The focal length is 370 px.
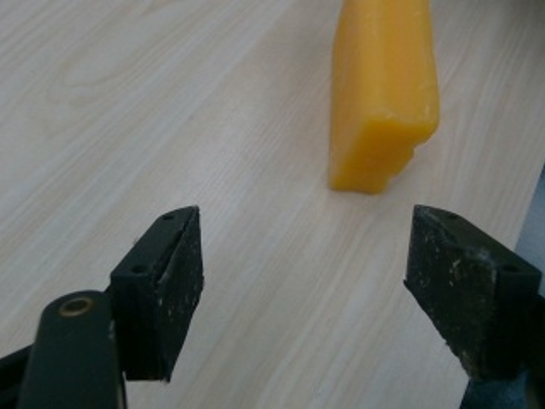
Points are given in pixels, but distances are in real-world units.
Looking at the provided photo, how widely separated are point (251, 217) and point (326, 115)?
79mm

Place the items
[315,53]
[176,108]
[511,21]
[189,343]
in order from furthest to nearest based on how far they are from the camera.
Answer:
[511,21]
[315,53]
[176,108]
[189,343]

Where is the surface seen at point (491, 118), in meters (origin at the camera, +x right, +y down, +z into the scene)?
(0.138, -0.054, 0.230)

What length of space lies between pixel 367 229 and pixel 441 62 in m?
0.13

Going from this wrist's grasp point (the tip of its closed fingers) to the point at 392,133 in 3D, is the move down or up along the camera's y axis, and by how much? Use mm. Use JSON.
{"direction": "up", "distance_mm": 36}

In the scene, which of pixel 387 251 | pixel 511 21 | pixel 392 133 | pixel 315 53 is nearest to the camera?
pixel 392 133

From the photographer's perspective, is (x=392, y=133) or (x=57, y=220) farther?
(x=57, y=220)

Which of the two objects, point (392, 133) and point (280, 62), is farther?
point (280, 62)

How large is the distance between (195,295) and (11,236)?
13.8 centimetres

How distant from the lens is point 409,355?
0.571ft

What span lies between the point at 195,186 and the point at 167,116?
0.05 m

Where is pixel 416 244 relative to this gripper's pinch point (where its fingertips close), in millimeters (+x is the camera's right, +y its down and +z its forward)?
(27, 3, -18)

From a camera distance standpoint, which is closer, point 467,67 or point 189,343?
point 189,343

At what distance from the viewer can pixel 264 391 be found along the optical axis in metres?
0.16

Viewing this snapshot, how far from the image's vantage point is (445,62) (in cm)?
24.4

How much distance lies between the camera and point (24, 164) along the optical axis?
19.3 cm

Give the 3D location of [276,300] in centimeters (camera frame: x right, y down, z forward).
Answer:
(0.2, 4.6, 17.9)

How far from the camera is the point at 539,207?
0.24 m

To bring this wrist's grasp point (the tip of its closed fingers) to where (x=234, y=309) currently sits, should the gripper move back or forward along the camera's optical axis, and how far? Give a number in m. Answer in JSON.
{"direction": "forward", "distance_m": 0.062}

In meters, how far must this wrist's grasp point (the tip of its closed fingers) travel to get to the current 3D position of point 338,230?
0.08

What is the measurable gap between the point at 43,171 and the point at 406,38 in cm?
18.7

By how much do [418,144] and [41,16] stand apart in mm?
237

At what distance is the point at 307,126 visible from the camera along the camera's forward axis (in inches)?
8.53

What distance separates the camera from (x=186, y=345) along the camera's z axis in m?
0.17

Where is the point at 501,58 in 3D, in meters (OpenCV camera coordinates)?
(0.157, -0.100, 0.250)

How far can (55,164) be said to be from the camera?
0.20 m

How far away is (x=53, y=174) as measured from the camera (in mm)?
193
